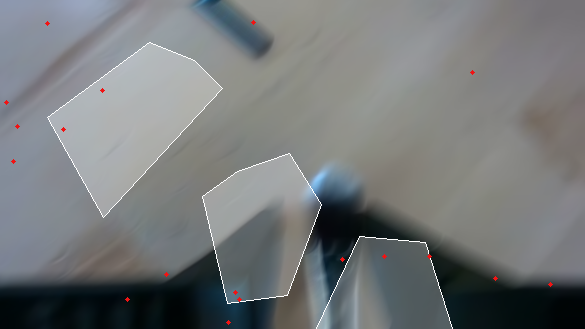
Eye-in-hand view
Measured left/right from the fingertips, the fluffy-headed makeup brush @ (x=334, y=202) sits 3 mm right.
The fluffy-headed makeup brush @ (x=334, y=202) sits 102 mm from the camera.
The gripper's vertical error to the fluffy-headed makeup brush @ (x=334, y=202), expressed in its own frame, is 9 mm up.
